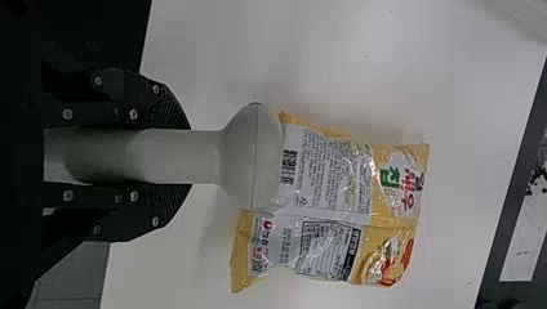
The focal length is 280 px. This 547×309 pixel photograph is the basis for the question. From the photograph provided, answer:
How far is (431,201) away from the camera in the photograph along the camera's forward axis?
0.422m

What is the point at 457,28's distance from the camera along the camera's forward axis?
1.262 ft

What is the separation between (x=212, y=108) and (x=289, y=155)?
0.092 m

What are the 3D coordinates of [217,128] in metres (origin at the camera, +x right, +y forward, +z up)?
(-0.062, 0.286, 0.026)

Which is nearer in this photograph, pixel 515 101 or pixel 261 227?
pixel 261 227

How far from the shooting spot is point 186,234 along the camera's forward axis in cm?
29.0

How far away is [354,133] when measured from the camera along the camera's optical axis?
0.351 meters

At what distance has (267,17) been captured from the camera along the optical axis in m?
0.287

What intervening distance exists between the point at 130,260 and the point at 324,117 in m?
0.255

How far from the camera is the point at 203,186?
0.948ft

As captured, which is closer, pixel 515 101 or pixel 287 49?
pixel 287 49

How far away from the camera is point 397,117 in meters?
0.372

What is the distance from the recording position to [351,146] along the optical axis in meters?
0.282

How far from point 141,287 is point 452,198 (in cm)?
44.7

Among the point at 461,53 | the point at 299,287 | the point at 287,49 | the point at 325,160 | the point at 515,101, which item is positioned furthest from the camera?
the point at 515,101

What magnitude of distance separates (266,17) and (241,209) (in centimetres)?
19.9

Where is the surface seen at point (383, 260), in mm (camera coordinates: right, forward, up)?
(109, 286, -110)
